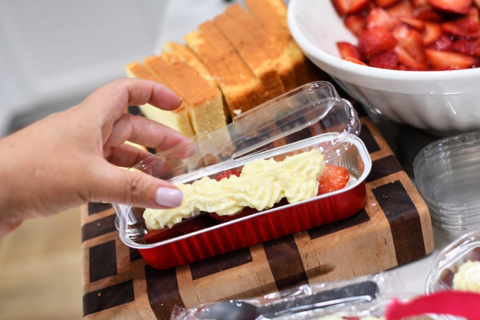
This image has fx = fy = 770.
Depth reading at the pound cake slice at pixel 225,70?
62.7 cm
Estimate the real-world distance between the sliced strawberry at pixel 234,216 and the chopped strawberry at pixel 449,60.
19.9 cm
The clear plastic lid at pixel 252,142 — depth?
52.0 cm
How far is the clear plastic lid at pixel 252,142 away from the pound cake slice at pixel 225,70?
12.5 cm
Could you estimate how far the strawberry slice in pan at pixel 332,179 is from the camera?
49.2 cm
Tell me how far into the scene the sliced strawberry at pixel 234,216 sits, measured from the camera.
48.5 cm
Estimate the camera's range to the chopped strawberry at pixel 449,60.
55.1 cm
